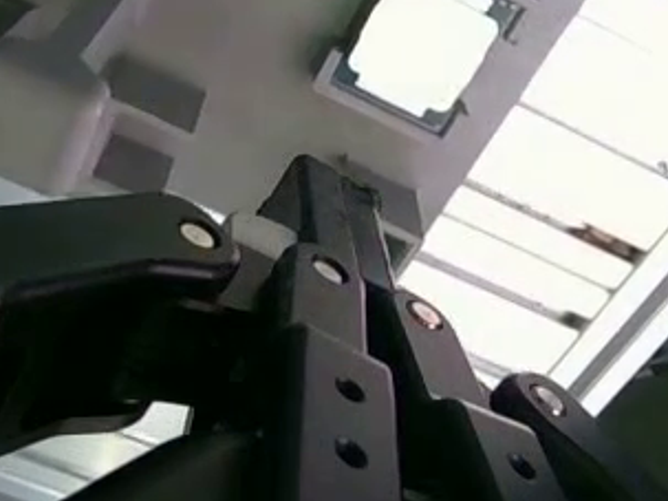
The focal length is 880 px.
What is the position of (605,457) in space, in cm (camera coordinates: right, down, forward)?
(3.3, 2.6, 11.1)

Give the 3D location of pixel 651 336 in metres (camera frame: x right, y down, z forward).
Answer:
(0.143, 0.039, 0.407)

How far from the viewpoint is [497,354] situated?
0.414 metres

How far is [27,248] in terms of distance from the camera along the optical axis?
92 millimetres

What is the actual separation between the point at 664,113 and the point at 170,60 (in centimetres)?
19.3

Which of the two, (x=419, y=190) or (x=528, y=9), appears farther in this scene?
(x=419, y=190)

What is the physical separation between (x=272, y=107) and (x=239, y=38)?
30mm

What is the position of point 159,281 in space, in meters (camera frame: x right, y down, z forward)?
(-0.021, 0.004, 0.104)

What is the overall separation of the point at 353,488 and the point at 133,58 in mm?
277

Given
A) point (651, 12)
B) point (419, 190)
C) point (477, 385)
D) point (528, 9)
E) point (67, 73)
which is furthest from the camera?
point (419, 190)

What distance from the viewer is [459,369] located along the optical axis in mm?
118

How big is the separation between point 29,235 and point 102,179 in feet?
0.747

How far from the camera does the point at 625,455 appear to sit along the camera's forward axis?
0.374 feet

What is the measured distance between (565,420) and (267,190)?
254 mm

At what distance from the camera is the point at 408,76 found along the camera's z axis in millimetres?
319

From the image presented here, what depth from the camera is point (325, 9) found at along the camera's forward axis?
0.320 m

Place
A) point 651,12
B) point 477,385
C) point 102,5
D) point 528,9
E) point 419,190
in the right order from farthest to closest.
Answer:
point 419,190
point 651,12
point 528,9
point 102,5
point 477,385

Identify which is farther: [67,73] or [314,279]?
[67,73]

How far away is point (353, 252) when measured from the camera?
13.8 centimetres

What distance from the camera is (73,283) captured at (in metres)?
0.092

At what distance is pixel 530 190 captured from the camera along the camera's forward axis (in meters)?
0.369

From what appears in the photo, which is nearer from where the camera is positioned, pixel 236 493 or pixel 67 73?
pixel 236 493

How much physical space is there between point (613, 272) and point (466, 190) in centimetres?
7.9
